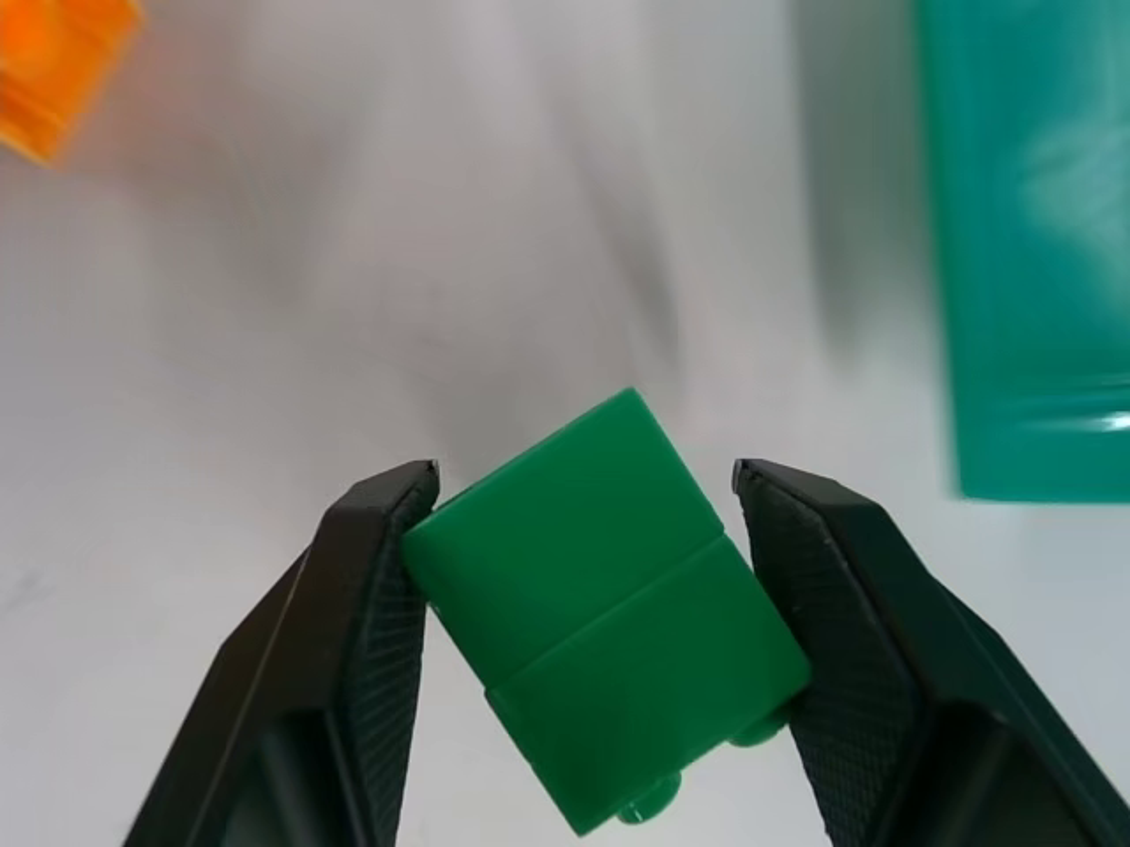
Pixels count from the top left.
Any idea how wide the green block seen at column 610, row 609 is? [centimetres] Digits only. 3.3
